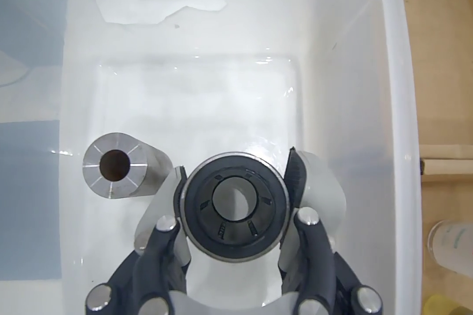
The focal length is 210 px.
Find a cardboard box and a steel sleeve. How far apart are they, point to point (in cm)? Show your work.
Cardboard box: at (453, 56), depth ≈ 17.3 cm
Steel sleeve: at (116, 170), depth ≈ 12.4 cm
Difference across the image ≈ 28.6 cm
Depth difference = 17.3 − 12.4 = 4.9 cm
Straight-line distance = √(difference across the image² + depth difference²) = √(28.6² + 4.9²) = 29.0 cm
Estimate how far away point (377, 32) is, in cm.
8.0
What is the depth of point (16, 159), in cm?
16.9
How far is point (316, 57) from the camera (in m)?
0.148
